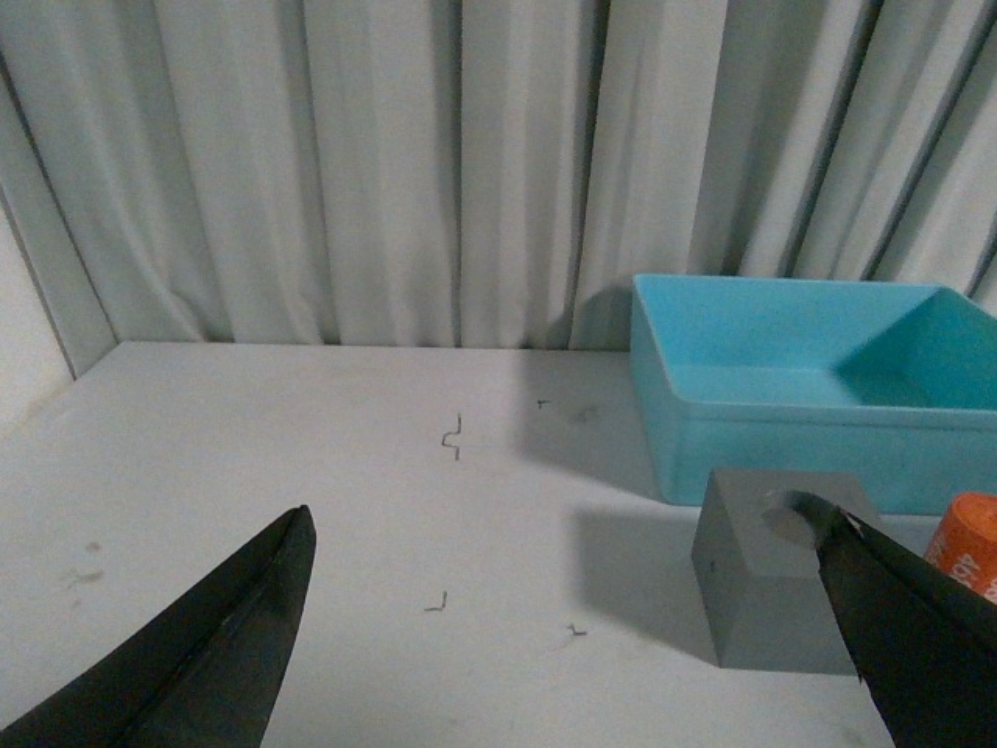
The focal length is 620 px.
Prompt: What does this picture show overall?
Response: A robot gripper's view of a pale tabletop holding an open bin, a grey block and an orange cylindrical object, with a curtain behind.

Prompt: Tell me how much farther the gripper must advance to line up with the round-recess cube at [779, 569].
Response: 15.3 centimeters.

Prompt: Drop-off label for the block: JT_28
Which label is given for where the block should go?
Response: JT_28

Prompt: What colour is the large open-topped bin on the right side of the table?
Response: The bin is light blue, close to turquoise.

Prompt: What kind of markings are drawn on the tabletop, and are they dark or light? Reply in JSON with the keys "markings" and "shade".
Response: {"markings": "short angular lines", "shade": "dark"}

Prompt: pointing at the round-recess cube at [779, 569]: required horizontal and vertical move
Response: Right: 13.8 centimeters, down: 17.5 centimeters.

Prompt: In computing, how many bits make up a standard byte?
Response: A standard byte is made up of eight bits.

